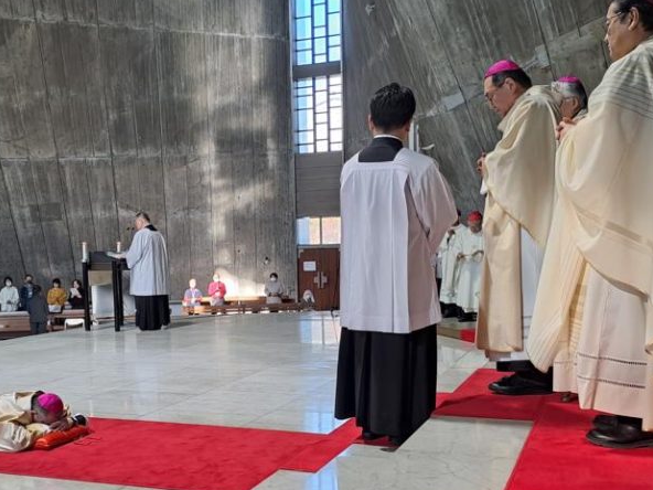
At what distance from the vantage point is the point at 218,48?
1696 centimetres

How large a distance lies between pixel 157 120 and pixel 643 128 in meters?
15.4

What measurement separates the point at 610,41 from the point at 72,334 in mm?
8777

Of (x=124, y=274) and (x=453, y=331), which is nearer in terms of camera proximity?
(x=453, y=331)

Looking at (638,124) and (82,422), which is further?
(82,422)

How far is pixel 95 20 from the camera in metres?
15.7

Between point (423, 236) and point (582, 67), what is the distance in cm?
513

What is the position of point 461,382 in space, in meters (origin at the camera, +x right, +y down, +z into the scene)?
(0.86, 0.88, 4.63)

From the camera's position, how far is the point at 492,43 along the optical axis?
9015 millimetres

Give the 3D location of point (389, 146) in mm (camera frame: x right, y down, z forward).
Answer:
(283, -444, 3224)

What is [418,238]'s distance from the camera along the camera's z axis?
3.24 metres

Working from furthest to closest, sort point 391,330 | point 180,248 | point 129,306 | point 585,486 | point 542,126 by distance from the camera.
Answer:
point 180,248 → point 129,306 → point 542,126 → point 391,330 → point 585,486

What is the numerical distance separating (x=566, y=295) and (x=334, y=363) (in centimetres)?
404

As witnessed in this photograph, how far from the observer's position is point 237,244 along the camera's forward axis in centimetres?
1755

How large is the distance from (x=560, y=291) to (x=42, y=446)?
8.86 ft

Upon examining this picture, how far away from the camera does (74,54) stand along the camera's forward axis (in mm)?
15700

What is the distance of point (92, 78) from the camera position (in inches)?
628

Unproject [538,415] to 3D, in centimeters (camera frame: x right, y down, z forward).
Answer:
(90, 72, 309)

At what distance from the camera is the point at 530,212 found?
11.9 ft

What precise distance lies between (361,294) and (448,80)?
7.91 m

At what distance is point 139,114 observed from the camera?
16.5 m

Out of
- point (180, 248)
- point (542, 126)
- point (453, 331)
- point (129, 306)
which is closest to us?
point (542, 126)

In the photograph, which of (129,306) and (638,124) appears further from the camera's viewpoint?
(129,306)
